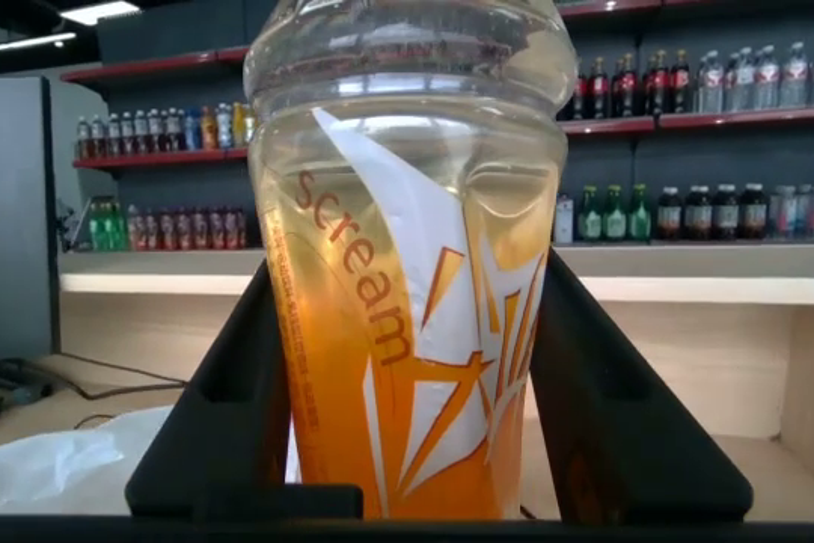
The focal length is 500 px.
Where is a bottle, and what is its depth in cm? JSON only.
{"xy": [795, 73], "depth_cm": 146.6}
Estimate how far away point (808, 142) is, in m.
1.599
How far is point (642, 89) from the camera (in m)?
1.620
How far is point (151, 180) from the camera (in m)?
2.041
